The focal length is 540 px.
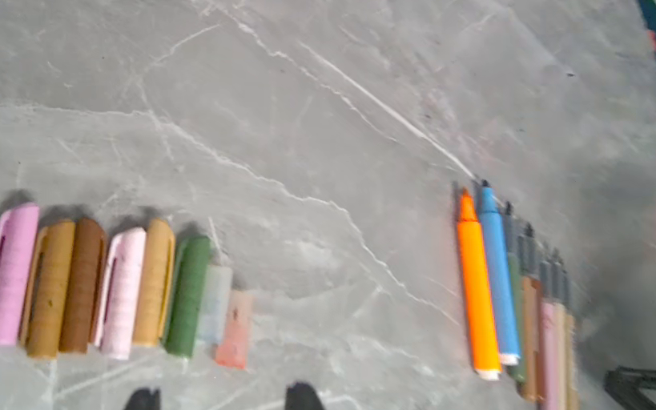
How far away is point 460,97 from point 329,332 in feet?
0.754

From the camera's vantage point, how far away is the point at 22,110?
0.810 ft

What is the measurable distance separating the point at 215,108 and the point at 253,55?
4.9 centimetres

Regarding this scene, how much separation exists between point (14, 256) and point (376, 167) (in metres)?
0.246

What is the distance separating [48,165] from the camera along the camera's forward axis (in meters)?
0.252

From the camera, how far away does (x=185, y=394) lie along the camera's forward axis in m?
0.283

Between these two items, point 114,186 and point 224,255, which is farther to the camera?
point 224,255

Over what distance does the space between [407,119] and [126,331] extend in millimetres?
259

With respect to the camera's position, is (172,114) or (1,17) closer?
(1,17)

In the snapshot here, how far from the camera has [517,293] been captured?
17.71 inches

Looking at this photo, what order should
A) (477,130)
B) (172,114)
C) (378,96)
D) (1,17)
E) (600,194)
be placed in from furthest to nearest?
(600,194)
(477,130)
(378,96)
(172,114)
(1,17)

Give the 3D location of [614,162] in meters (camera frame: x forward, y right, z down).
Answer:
(0.607, 0.281, -0.047)

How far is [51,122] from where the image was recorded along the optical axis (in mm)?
256

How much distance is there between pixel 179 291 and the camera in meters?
0.280

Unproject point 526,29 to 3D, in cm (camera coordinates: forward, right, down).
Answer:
(56.2, 19.2, -16.7)

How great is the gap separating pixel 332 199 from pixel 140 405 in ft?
0.927

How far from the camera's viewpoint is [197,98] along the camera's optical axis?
12.29 inches

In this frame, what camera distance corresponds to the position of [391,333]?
1.237 feet

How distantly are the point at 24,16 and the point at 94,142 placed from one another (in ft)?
0.244

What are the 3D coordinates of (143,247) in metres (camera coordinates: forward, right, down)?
(0.268, -0.095, 0.020)

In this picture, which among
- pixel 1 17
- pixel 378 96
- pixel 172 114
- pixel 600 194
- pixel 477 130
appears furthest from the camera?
pixel 600 194

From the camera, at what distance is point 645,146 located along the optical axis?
2.163 feet

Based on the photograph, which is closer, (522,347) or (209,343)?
(209,343)
